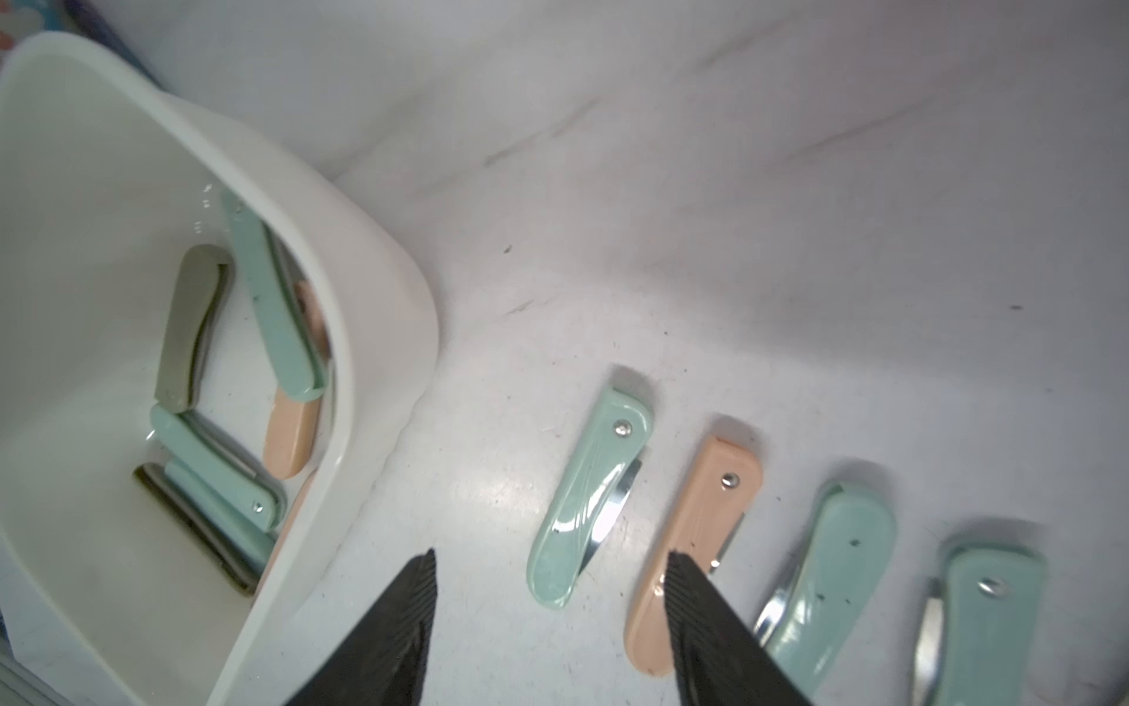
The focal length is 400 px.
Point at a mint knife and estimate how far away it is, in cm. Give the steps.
Pixel: (585, 488)
Opposite edges: (557, 487), (619, 513)
Apparent size = √((619 - 557)² + (513 - 487)²) = 67 px
Real size ≈ 2.6 cm
Depth = focal length · real size / apparent size = 400 · 2.6 / 67 = 15.5 cm
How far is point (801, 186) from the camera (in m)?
0.122
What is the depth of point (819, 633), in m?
0.137
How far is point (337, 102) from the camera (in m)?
0.165
